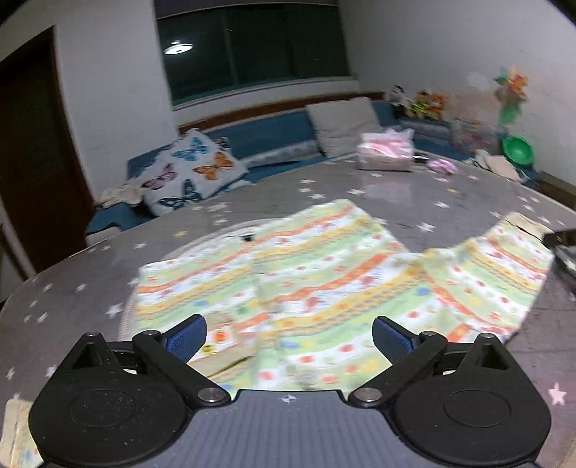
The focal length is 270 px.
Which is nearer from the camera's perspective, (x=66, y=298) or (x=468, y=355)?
(x=468, y=355)

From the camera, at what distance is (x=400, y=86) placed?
2041 mm

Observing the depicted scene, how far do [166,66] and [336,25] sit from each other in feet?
6.378

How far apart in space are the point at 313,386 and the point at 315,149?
6.494 feet

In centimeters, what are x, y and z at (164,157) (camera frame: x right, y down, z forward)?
(-75.7, -57.6, 141.3)

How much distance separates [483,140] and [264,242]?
1.847 metres

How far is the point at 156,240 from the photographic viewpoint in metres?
0.435

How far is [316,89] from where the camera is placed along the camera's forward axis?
237.4cm

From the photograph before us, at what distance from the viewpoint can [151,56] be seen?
1300 mm

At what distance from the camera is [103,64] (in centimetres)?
114.7

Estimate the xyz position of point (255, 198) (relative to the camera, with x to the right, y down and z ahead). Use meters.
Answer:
(-0.066, -0.105, 0.506)

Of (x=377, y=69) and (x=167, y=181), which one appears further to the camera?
(x=377, y=69)

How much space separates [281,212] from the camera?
1.426ft

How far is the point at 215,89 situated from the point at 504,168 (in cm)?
246.4

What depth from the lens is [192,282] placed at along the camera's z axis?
1.039 ft

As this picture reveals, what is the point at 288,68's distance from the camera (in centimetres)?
233.8

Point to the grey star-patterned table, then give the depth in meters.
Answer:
(450, 201), 0.382 meters

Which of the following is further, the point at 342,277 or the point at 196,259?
the point at 196,259
